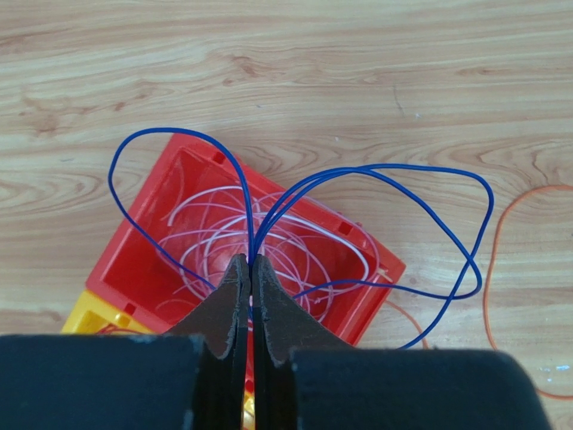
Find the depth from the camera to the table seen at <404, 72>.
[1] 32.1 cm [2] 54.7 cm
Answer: 1
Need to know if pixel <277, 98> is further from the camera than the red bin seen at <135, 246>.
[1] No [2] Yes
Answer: 2
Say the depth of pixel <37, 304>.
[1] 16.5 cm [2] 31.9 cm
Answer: 2
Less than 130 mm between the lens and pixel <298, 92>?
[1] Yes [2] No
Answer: 2
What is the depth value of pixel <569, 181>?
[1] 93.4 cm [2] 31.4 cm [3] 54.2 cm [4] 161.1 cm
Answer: 2
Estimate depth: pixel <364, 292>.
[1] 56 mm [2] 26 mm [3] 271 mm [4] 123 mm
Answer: 3
